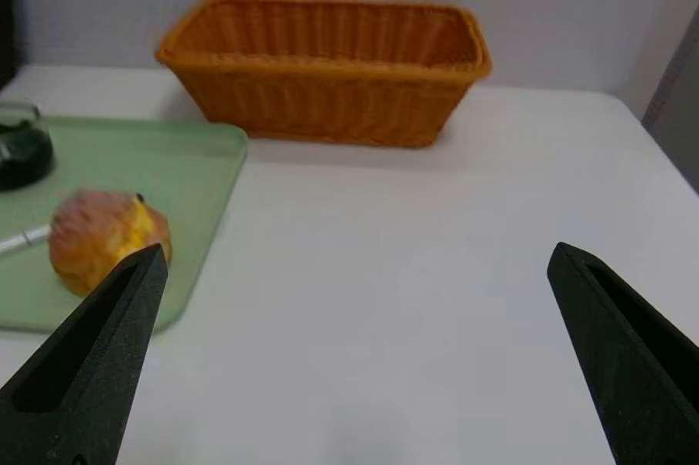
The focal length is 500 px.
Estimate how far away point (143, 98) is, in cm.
56.1
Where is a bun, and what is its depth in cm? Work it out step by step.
Location: (104, 235)
Edges: (49, 257), (159, 210)
Span in the image = √((159 - 49)² + (257 - 210)²) = 120 px
Actual span ≈ 7.4 cm
Distance from the camera = focal length × actual span / span in the image = 500 × 7.4 / 120 = 30.8 cm
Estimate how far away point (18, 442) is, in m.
0.066
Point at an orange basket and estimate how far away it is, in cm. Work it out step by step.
Location: (324, 74)
Edges: (165, 65), (484, 78)
Span in the image = √((484 - 165)² + (78 - 65)²) = 319 px
Actual span ≈ 26.7 cm
Distance from the camera = focal length × actual span / span in the image = 500 × 26.7 / 319 = 41.8 cm
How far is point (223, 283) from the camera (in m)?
0.348
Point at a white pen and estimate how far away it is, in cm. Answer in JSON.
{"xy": [4, 245], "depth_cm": 36.0}
